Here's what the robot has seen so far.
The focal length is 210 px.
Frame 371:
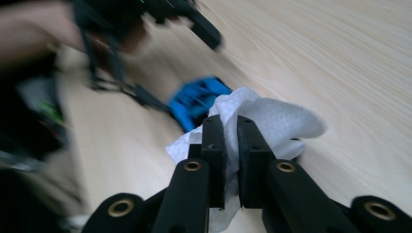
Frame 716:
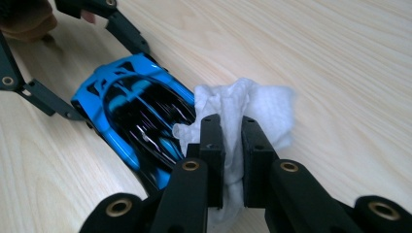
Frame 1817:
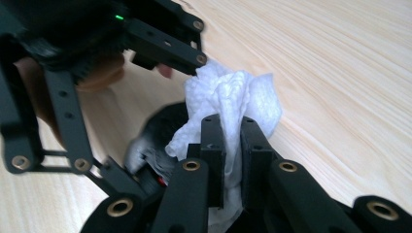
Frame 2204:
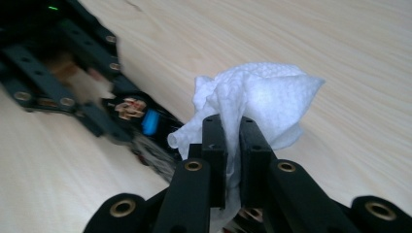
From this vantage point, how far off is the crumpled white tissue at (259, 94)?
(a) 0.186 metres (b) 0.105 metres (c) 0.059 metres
(b)
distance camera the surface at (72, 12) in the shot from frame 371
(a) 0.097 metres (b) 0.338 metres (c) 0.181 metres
(c)
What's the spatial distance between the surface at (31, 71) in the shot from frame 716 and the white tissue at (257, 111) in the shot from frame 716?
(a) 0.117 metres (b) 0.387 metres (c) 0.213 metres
(c)
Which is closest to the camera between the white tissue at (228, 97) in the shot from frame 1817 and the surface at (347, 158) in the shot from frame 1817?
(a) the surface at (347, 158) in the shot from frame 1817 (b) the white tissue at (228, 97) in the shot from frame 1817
(b)
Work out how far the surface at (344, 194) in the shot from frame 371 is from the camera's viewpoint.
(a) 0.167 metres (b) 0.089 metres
(a)
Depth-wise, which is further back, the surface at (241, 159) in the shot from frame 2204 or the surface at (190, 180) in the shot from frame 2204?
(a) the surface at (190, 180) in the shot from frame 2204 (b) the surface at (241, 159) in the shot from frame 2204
(b)
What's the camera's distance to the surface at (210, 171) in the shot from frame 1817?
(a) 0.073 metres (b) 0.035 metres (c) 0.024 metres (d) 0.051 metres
(a)
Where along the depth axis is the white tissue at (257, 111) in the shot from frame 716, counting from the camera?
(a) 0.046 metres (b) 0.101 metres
(b)
